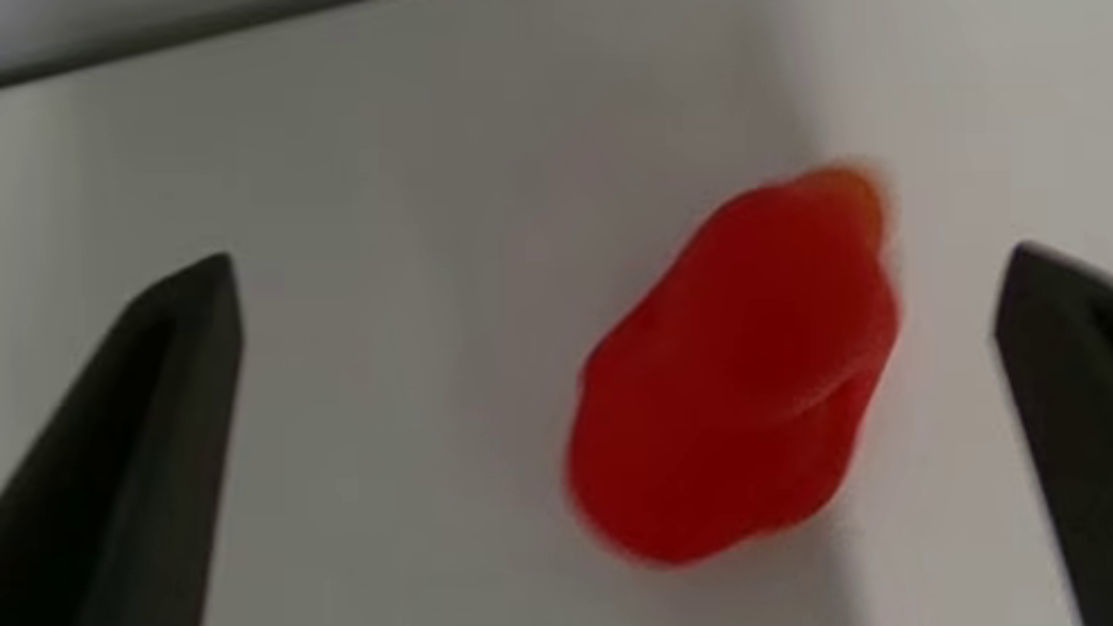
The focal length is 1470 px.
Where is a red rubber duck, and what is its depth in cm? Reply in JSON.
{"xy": [731, 377], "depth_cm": 19.5}
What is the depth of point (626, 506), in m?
0.202
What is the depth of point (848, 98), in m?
0.218
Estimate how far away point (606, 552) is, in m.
0.216
